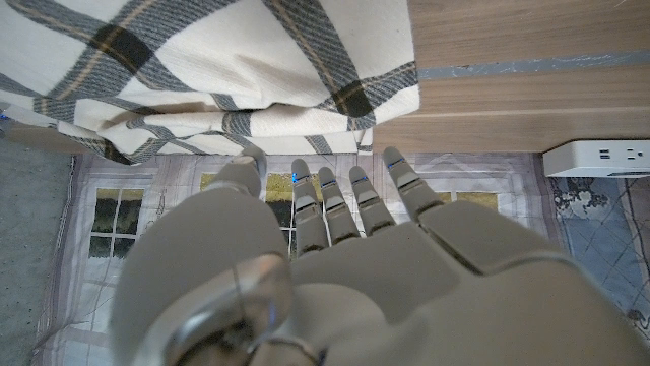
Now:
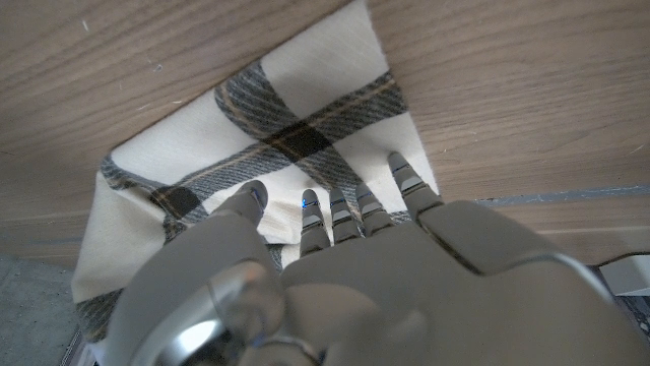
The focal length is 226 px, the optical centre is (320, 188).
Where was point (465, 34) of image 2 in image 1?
out of view
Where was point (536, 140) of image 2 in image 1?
out of view
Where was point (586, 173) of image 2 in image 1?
[565, 34]
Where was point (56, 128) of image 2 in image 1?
out of view
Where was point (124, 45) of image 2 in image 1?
out of view
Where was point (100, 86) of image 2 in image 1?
out of view
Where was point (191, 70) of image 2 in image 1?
out of view
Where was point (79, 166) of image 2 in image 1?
out of view
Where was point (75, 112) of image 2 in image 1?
out of view
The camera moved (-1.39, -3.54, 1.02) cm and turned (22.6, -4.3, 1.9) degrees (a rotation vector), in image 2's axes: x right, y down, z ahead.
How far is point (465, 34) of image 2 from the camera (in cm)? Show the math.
In image 1: out of view, so can't triangulate
Estimated depth ≈ 11.4 cm
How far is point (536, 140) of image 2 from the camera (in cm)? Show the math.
In image 1: out of view, so can't triangulate
Estimated depth ≈ 17.1 cm
